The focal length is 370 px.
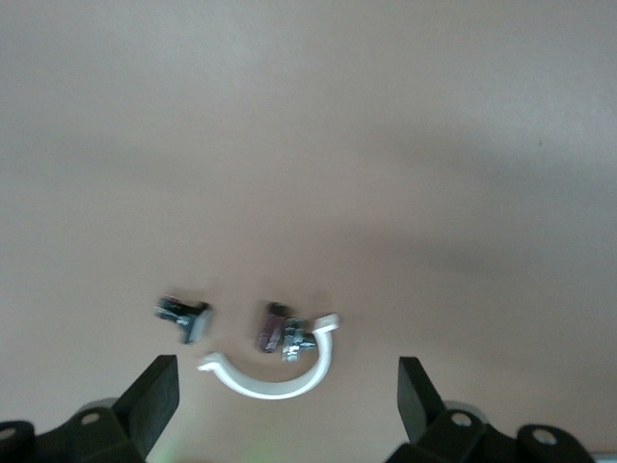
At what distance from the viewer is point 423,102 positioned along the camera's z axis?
385mm

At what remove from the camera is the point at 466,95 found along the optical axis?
379 mm

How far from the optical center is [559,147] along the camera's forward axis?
0.391 m

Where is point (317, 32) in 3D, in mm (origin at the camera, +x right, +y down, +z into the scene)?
(6, -202, 369)

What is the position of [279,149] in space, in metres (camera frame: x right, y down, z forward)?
(-0.036, -0.096, 0.413)

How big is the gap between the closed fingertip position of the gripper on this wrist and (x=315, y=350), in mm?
356

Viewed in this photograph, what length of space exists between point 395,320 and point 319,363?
4.61 inches

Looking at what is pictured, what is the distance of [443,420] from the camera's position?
0.105 metres

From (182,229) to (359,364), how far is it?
0.966 ft

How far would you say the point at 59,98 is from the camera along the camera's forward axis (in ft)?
1.342

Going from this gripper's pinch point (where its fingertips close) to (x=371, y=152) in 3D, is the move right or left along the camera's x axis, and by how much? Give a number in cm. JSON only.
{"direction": "right", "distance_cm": 7.6}

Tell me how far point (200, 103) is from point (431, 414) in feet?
1.253

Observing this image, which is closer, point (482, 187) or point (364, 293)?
point (482, 187)

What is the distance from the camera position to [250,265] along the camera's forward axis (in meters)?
0.469

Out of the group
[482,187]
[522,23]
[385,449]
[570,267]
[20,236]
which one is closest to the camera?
[522,23]

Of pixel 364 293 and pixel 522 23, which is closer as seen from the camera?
pixel 522 23

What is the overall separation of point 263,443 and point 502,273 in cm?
43.4

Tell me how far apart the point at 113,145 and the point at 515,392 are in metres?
0.605

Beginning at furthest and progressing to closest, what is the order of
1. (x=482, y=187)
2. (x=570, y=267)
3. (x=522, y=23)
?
(x=570, y=267) → (x=482, y=187) → (x=522, y=23)

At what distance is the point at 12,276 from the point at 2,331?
0.100 metres

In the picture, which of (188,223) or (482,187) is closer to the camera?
(482,187)

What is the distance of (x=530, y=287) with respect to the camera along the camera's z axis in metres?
0.452

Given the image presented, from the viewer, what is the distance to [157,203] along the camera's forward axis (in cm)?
44.6

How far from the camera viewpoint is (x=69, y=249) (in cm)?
47.8

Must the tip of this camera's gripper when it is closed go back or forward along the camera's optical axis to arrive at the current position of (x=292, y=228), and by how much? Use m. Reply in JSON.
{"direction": "forward", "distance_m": 0.282}

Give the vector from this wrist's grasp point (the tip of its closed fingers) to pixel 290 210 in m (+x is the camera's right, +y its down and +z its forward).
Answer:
(-0.014, -0.091, 0.274)

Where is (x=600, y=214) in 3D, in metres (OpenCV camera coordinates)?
(0.323, -0.024, 0.414)
